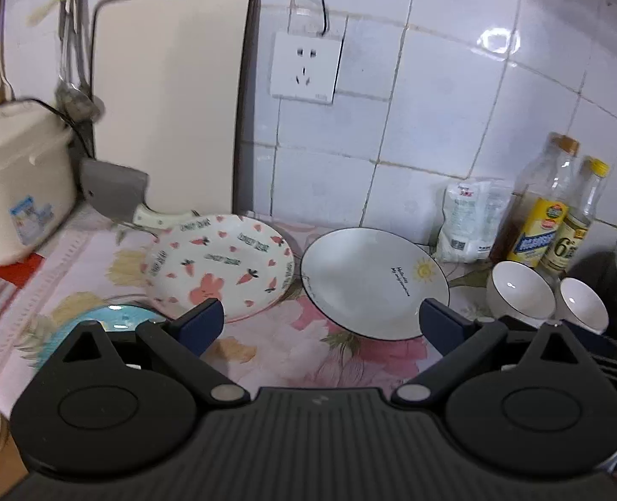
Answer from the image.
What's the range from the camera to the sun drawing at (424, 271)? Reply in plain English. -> Approximately 0.465 metres.
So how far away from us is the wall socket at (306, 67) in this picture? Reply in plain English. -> About 0.373 metres from the camera.
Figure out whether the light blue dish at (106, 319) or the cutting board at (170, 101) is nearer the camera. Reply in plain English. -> Closer: the light blue dish
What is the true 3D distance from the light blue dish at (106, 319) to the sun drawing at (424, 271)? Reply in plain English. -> 0.446 metres
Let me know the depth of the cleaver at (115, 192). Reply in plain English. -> Maybe 0.461 metres.
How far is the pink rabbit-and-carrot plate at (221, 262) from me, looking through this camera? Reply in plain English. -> I'd estimate 0.435 metres.
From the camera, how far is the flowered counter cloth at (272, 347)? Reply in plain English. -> Roughly 0.352 metres from the viewpoint.
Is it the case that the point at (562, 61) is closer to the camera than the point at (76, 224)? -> Yes.
